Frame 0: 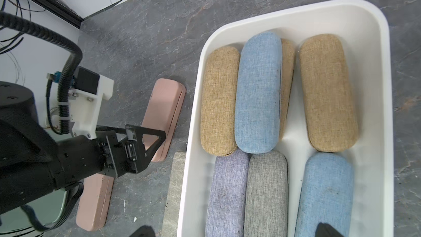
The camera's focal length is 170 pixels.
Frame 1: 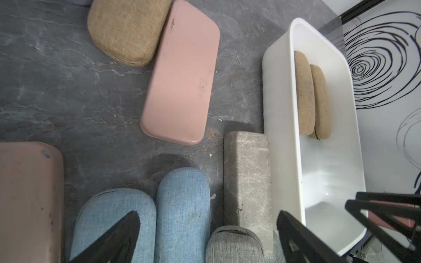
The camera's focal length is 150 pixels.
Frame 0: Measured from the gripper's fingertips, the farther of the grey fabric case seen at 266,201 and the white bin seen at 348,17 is the white bin.
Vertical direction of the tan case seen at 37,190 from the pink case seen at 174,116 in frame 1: down
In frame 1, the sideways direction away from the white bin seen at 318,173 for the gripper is left.
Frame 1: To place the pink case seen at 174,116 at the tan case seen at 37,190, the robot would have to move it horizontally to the left in the image.
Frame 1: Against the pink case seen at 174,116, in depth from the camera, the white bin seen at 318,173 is farther.
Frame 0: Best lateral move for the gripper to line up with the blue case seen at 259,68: right.
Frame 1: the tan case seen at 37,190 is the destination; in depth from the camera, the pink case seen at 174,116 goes closer
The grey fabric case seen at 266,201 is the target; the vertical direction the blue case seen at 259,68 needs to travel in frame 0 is down.
